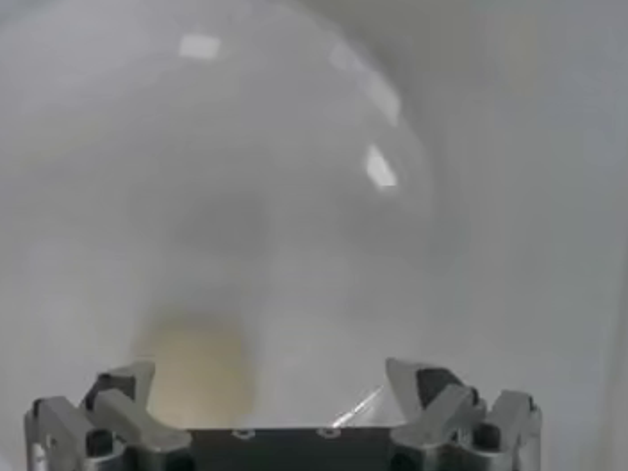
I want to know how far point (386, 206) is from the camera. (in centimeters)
40.1 centimeters
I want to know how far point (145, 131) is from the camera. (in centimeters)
34.1 centimeters
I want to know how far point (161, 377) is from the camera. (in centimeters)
35.6 centimeters
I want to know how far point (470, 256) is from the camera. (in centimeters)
43.9 centimeters
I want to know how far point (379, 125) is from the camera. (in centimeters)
39.1 centimeters
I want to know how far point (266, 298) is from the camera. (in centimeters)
38.0 centimeters
